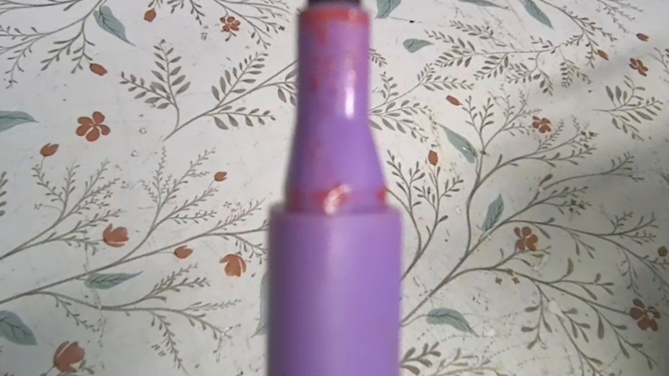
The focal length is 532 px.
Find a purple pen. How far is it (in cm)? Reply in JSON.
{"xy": [334, 287], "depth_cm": 5.3}
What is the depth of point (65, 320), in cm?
22.3
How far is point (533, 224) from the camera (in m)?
0.312
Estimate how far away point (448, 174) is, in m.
0.315
